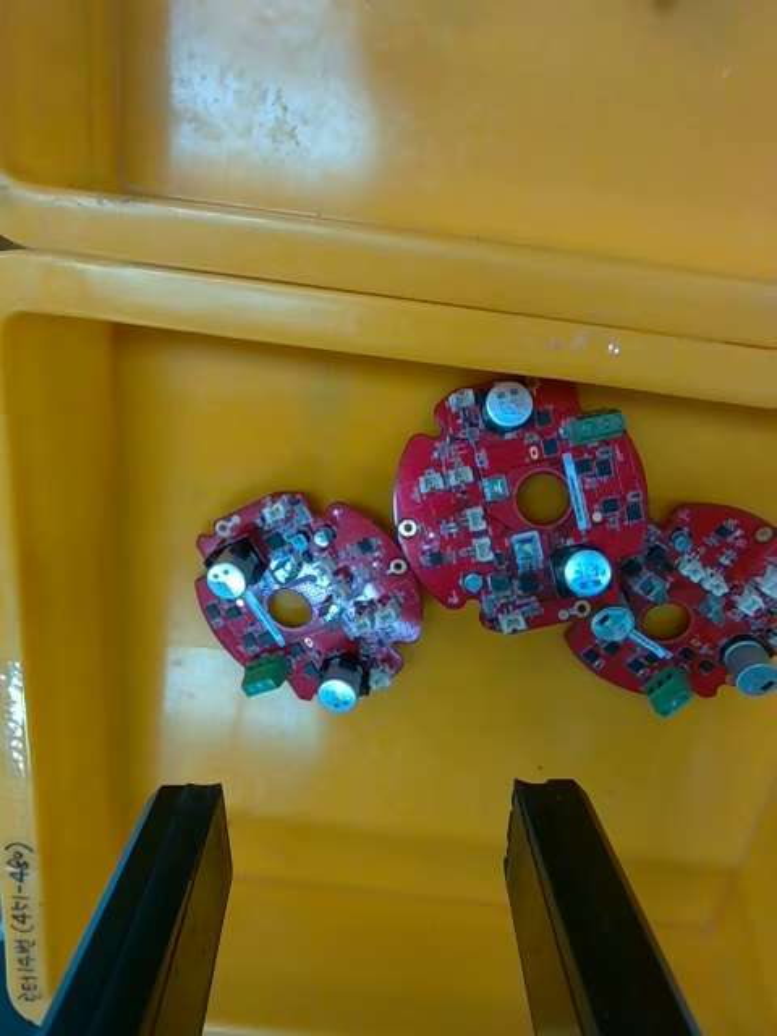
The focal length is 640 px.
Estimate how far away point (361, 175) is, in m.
0.211
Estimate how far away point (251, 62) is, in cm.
20.1
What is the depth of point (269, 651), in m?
0.267
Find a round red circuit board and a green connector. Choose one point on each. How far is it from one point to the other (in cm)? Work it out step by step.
Round red circuit board: at (724, 573), depth ≈ 24.0 cm
Green connector: at (670, 688), depth ≈ 25.9 cm
Gap across the image ≈ 5.1 cm
Depth gap = 25.9 - 24.0 = 1.9 cm
Distance = √(gap across the image² + depth gap²) = √(5.1² + 1.9²) = 5.4 cm
